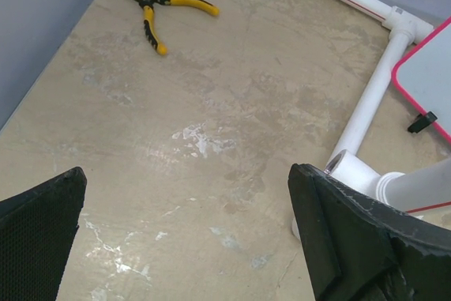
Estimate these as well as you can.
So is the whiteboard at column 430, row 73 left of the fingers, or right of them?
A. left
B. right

B

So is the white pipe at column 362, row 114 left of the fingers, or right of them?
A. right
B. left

A

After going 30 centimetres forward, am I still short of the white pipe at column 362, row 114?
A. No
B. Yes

A

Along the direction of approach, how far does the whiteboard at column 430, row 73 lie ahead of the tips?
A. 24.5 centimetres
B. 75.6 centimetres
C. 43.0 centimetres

A

